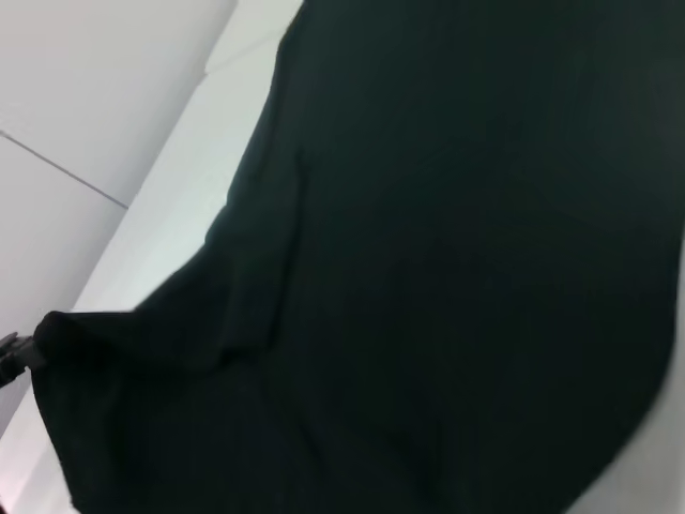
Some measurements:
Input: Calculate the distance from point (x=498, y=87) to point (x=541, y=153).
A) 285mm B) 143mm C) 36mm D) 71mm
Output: D)
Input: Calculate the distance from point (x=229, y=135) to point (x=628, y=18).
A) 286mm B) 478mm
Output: B)
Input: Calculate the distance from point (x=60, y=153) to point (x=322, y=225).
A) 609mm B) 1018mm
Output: A)
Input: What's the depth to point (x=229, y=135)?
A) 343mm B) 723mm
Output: B)
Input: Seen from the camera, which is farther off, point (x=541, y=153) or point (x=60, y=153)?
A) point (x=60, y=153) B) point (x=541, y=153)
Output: A)
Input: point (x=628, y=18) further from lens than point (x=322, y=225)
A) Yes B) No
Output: B)
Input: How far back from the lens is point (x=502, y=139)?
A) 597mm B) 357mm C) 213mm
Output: B)
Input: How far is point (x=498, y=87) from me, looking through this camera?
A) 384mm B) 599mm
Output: A)
